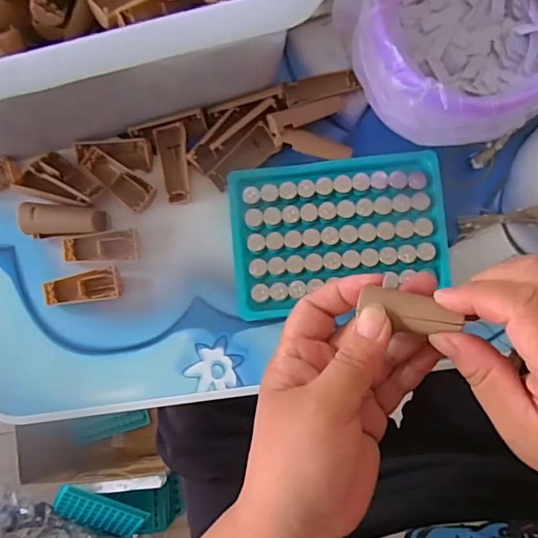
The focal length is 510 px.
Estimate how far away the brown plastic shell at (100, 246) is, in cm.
33.5
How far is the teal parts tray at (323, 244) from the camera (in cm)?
32.0
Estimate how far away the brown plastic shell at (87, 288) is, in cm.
33.2
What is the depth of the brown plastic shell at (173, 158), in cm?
33.2
